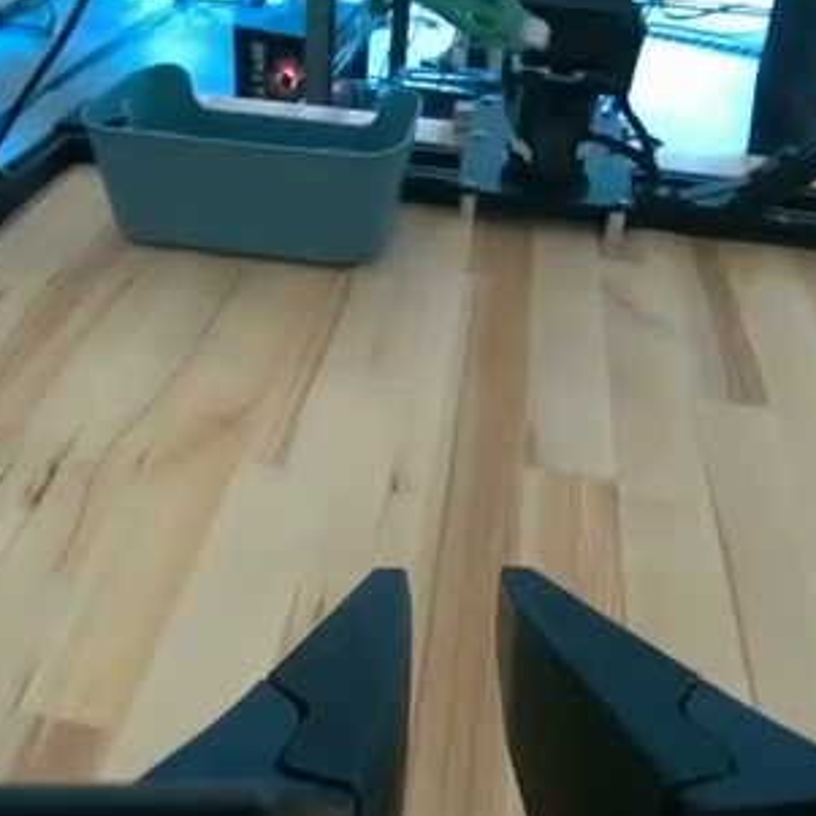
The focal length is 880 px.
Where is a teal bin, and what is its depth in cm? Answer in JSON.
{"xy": [229, 182], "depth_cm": 55.5}
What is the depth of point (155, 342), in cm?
50.2
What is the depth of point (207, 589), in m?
0.36
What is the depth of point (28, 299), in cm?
53.3
